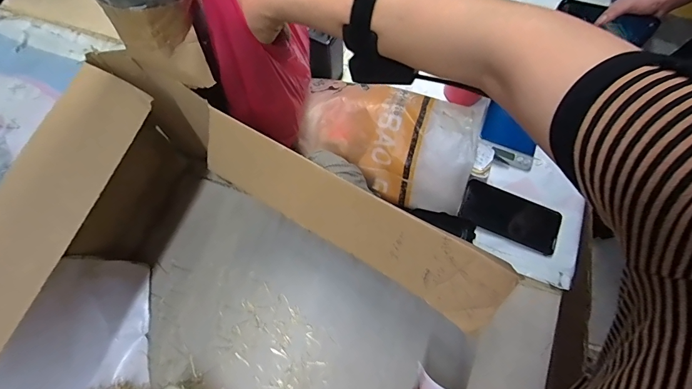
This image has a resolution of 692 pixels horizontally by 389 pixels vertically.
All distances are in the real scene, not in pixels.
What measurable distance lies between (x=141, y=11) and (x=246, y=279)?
1.323ft

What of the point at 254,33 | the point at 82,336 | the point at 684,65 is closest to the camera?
the point at 254,33

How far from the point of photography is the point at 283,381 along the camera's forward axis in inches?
21.62

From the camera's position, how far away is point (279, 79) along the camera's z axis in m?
0.437

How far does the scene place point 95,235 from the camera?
549 mm

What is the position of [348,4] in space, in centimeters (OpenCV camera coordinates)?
(0.2, -15.9, 30.3)

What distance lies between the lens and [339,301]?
1.907 feet

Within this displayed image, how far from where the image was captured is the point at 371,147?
0.564 m

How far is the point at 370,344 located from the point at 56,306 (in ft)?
1.504

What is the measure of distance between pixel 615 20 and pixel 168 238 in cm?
88.9

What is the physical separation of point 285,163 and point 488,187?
39.3 centimetres

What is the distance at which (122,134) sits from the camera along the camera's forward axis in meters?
0.408

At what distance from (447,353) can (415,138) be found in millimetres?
335

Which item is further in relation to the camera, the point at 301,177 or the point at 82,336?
the point at 82,336

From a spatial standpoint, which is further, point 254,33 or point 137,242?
point 137,242

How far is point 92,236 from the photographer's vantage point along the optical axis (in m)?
0.548

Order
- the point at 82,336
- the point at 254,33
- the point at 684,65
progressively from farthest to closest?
the point at 684,65 > the point at 82,336 > the point at 254,33

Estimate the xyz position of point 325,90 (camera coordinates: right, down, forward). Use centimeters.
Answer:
(-3.2, -16.5, 57.7)

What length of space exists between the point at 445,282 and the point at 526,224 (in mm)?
315

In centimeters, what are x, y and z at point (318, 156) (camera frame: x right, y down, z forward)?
(-4.1, -5.7, 54.0)

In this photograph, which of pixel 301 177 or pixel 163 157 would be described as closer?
pixel 301 177

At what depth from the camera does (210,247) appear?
0.608 metres

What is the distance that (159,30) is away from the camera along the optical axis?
0.349 m
